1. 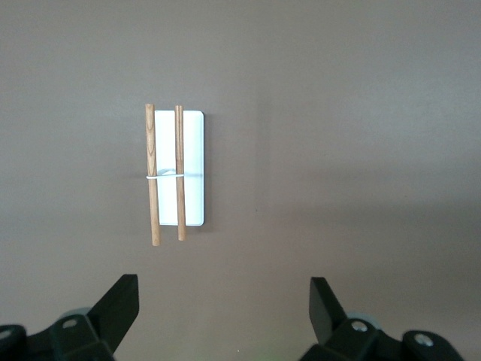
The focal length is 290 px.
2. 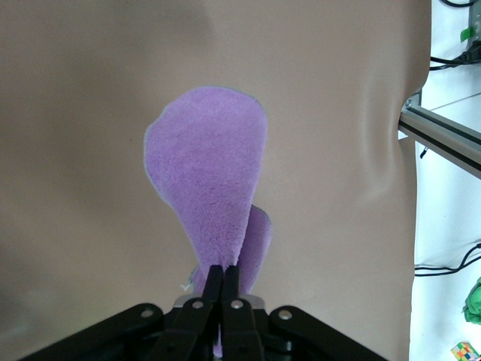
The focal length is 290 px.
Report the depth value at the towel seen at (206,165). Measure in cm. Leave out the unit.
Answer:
19.3
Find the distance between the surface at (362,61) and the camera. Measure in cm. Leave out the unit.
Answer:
47.2
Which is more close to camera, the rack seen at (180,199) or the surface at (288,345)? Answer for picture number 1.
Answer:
rack seen at (180,199)
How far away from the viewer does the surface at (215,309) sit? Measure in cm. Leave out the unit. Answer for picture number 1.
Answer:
65.8
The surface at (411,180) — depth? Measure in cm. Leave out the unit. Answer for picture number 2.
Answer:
62.3
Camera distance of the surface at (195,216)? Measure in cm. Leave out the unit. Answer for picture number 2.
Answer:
17.8
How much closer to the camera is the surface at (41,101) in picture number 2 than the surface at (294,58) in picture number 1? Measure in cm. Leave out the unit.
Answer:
15.5
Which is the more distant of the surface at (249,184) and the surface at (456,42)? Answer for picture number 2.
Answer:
surface at (456,42)
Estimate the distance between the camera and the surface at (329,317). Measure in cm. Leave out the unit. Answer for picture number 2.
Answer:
84.2
